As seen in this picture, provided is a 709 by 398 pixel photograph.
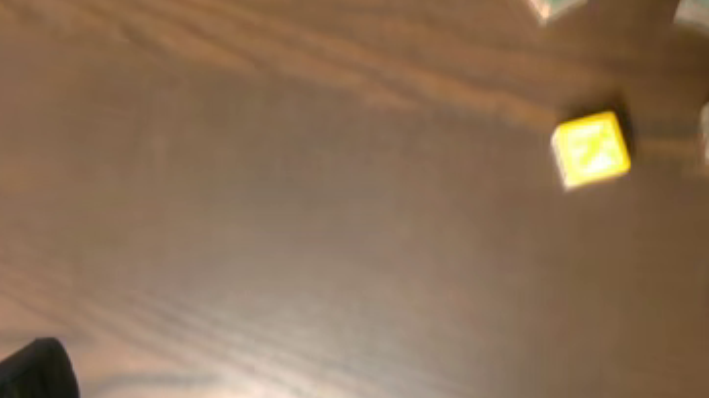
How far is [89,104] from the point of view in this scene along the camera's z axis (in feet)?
1.33

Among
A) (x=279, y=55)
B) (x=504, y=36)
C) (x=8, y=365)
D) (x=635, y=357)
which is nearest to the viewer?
(x=8, y=365)

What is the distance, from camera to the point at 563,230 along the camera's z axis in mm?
346

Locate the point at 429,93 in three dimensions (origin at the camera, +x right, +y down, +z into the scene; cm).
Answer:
(4.4, -6.2, 36.5)

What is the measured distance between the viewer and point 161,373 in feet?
1.26

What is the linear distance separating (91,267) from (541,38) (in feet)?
0.99

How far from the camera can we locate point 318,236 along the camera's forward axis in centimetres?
37.2

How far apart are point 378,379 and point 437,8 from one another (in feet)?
0.70

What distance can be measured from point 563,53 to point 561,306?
140mm

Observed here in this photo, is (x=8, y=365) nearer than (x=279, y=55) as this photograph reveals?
Yes

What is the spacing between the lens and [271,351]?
0.37 m

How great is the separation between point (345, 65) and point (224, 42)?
0.08 meters

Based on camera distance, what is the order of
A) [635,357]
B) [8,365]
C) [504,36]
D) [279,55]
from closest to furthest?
[8,365] → [635,357] → [504,36] → [279,55]

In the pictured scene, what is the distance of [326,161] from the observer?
37.4 centimetres

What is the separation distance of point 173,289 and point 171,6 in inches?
6.95

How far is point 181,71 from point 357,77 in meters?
0.11

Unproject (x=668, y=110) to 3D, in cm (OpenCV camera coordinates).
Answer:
(17.2, -4.8, 33.9)

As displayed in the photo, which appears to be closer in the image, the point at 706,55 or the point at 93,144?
the point at 706,55

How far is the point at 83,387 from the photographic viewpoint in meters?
0.39

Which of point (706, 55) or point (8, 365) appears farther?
point (706, 55)

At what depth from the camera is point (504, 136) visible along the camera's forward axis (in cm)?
35.5

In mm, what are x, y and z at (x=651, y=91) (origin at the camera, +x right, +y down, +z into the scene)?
(164, -59, 342)

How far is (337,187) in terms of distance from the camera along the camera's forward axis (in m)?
0.37
